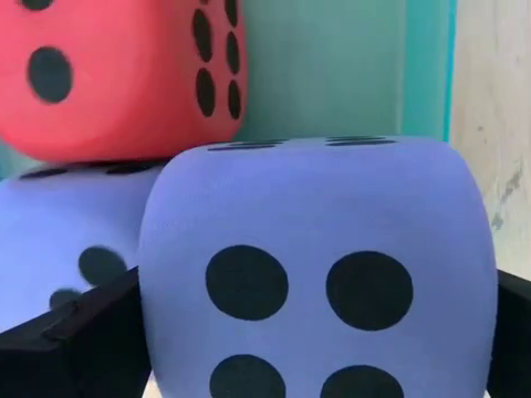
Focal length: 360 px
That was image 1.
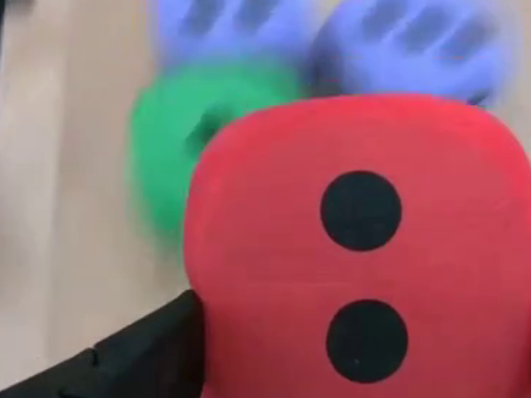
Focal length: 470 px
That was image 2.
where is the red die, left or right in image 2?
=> Right.
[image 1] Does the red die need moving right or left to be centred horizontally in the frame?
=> Right.
